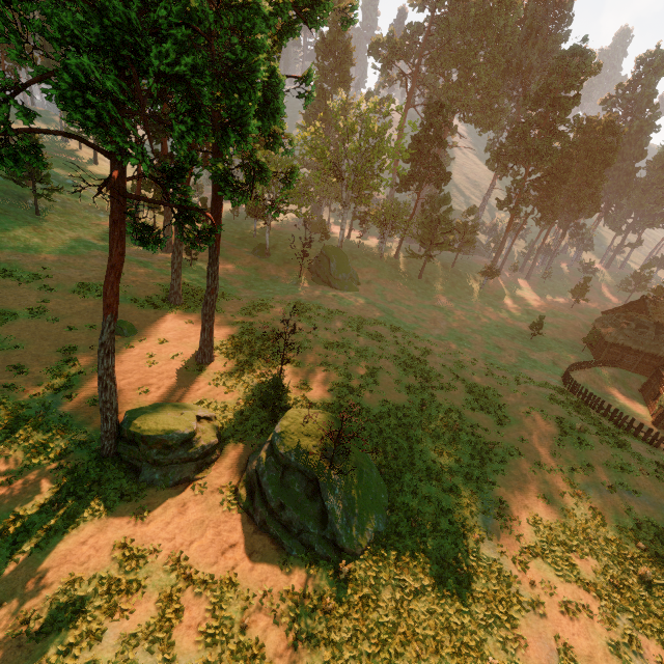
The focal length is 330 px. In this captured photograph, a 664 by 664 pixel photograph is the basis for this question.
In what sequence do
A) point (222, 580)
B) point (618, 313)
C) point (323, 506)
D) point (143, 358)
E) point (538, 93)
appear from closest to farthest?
1. point (222, 580)
2. point (323, 506)
3. point (143, 358)
4. point (618, 313)
5. point (538, 93)

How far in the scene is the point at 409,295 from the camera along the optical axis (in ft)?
171

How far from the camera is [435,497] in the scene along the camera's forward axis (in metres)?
18.9

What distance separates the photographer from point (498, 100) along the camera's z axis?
59.7 metres

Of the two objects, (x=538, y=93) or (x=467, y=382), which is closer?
(x=467, y=382)

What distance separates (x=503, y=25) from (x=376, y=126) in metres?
38.9

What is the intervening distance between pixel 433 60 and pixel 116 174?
6966 cm

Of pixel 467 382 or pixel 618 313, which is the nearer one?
pixel 467 382

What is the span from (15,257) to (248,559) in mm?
33828

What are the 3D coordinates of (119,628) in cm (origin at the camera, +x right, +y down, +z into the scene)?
(-713, 996, 1116)

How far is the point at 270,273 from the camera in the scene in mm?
47938

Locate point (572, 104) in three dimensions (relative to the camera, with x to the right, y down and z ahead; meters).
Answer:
(37.84, -35.88, 52.31)

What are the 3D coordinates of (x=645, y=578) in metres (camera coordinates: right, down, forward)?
(15.54, 12.20, 16.44)

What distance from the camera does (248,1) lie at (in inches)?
360

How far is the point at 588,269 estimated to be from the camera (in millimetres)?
72562

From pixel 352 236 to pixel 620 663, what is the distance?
223ft

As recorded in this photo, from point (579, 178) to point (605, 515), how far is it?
216 ft

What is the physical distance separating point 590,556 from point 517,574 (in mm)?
4790

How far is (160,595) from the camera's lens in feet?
40.3

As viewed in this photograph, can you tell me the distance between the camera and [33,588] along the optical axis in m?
11.6

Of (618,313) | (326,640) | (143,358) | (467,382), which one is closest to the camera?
(326,640)

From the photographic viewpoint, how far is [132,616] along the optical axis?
38.0ft

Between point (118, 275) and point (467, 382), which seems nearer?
point (118, 275)
